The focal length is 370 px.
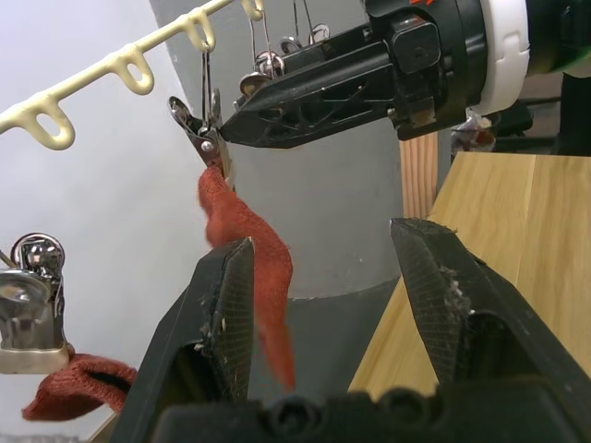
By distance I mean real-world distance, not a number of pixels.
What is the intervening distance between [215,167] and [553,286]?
322 mm

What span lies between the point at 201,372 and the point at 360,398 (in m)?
0.03

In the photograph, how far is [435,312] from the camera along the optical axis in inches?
2.98

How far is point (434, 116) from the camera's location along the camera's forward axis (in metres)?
0.14

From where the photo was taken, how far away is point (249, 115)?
13.9 cm

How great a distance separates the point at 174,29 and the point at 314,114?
72 millimetres

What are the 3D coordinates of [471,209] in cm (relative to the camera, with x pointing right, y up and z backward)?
(20.1, 1.3, -42.4)

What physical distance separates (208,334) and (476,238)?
14.98 inches

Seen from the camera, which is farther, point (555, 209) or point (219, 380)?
point (555, 209)

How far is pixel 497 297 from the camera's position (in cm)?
6.6

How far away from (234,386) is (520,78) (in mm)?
124

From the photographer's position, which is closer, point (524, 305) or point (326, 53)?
point (524, 305)

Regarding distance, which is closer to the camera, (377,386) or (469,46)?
(469,46)

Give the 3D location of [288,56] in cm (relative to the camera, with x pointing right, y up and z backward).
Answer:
(-0.5, 7.4, -16.5)

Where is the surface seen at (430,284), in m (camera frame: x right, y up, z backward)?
(0.028, -0.014, -0.077)

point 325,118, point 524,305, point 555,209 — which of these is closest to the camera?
point 524,305

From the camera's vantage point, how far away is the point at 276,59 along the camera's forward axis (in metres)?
0.16

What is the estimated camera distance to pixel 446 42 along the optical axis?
11.9 cm

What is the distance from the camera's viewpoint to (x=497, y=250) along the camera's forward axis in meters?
0.36

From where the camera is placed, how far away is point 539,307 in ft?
1.00

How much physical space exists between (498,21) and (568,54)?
0.04 metres

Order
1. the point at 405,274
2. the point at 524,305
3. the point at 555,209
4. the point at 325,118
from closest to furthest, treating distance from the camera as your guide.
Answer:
the point at 524,305
the point at 405,274
the point at 325,118
the point at 555,209

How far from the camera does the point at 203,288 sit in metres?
0.07
